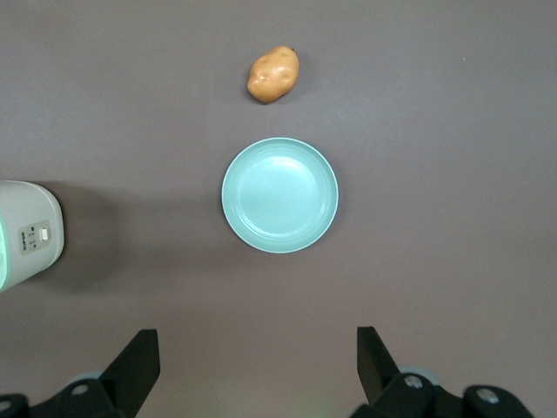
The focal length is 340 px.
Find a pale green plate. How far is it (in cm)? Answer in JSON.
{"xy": [280, 195], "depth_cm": 58.3}
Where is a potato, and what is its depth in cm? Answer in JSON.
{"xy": [272, 74], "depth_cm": 50.6}
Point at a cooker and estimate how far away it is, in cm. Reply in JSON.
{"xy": [26, 240], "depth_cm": 48.6}
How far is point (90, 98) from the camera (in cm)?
56.1
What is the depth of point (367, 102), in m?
0.57
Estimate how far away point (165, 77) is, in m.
0.56
